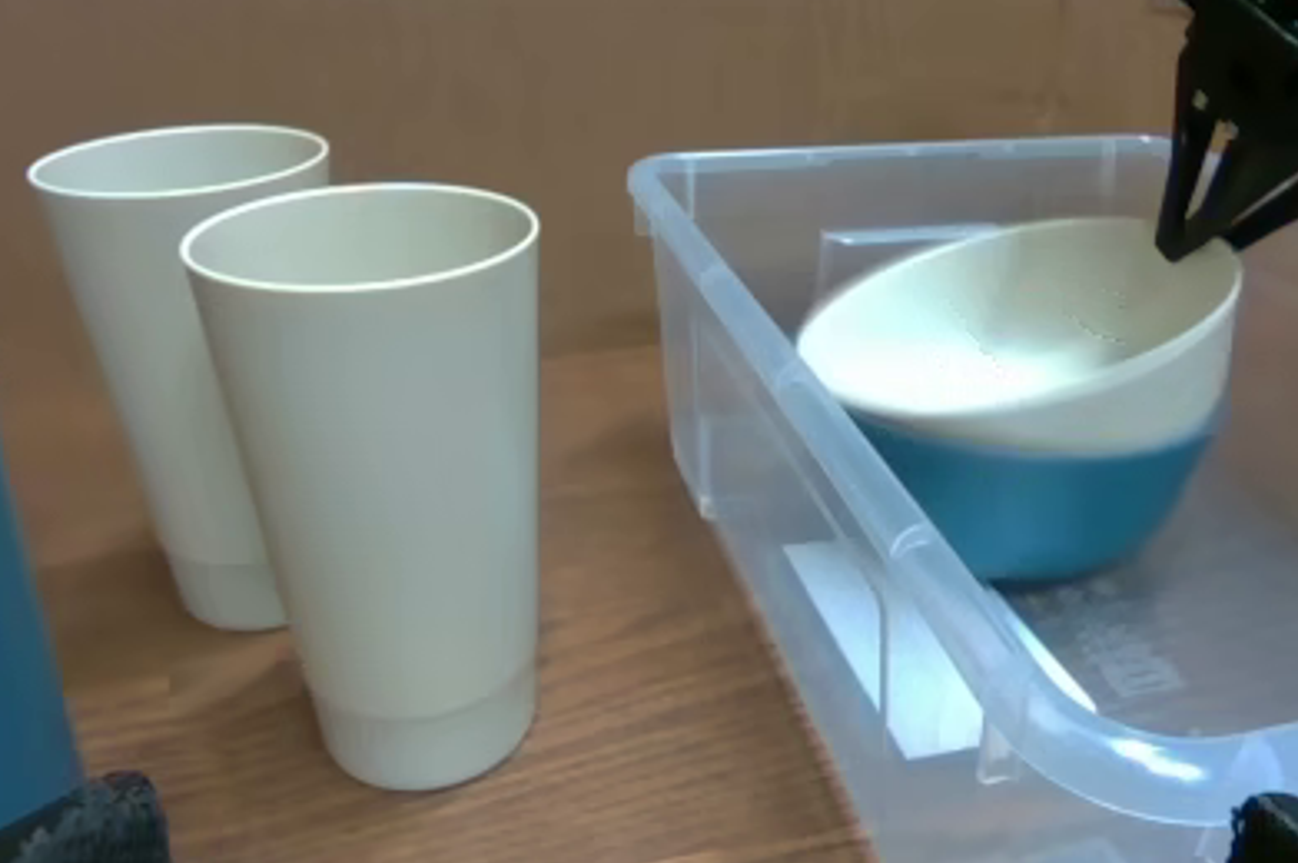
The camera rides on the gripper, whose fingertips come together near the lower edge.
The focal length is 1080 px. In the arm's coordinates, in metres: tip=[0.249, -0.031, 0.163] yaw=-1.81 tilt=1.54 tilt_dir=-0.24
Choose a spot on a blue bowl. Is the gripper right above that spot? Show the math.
Blue bowl: at (1044, 516)
Going straight down, the gripper lands: below the image
Error right in the image: about 0.123 m
Error up in the image: about 0.257 m
Image right, in the arm's axes = (cos(yaw), sin(yaw)) = (cos(-1.81), sin(-1.81)) = (-0.237, -0.972)
Image up, in the arm's axes = (-sin(yaw), cos(yaw)) = (0.972, -0.237)
Move = error right * image right + error up * image up = 0.123 * (-0.237, -0.972) + 0.257 * (0.972, -0.237) = (0.221, -0.180) m
Target = tip + move = (0.249, -0.031) + (0.221, -0.180) = (0.470, -0.211) m
Length of the move = sqrt(0.221^2 + (-0.180)^2) = 0.285 m
Lined up (within 0.02 m)? 0.285 >= 0.02, so no
